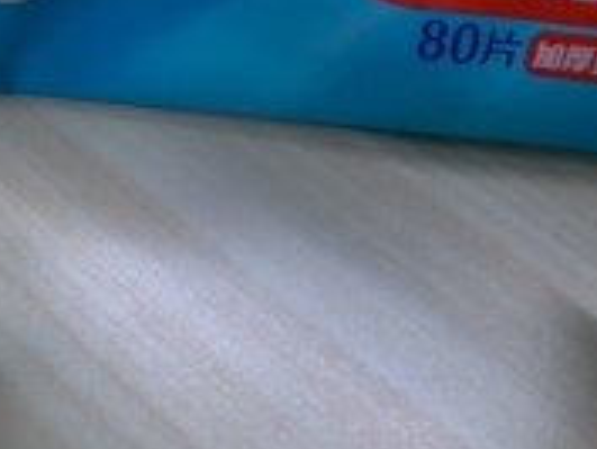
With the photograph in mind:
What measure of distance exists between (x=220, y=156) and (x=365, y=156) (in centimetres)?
2.3

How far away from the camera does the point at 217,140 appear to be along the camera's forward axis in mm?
118

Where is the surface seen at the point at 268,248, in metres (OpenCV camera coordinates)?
(-0.005, 0.004, 0.109)

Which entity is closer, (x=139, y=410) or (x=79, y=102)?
(x=139, y=410)

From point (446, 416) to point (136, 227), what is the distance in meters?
0.052

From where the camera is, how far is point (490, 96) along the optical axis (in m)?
0.109

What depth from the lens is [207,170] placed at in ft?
0.376

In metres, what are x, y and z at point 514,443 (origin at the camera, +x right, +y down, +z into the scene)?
(0.028, 0.029, 0.099)

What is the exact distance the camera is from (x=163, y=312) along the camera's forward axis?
0.103 m

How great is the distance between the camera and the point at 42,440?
0.093m

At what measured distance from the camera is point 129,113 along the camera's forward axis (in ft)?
0.390

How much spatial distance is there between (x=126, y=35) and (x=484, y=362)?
0.069 m

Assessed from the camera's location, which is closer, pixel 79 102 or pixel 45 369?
pixel 45 369

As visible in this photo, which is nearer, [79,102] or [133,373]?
[133,373]

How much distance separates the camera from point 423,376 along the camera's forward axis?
102 mm

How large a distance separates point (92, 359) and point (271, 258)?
2.9 centimetres

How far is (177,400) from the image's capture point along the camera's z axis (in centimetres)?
9.8

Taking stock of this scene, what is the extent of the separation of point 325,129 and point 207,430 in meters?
0.051

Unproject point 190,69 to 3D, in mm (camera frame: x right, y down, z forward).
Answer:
(-16, -23, 109)

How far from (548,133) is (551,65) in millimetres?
12

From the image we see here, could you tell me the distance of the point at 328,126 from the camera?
0.120 m
